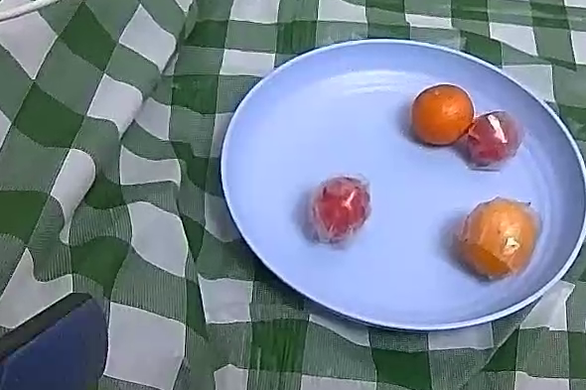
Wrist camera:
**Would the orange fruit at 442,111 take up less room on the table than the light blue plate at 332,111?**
yes

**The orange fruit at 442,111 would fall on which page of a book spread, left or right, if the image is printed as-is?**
right

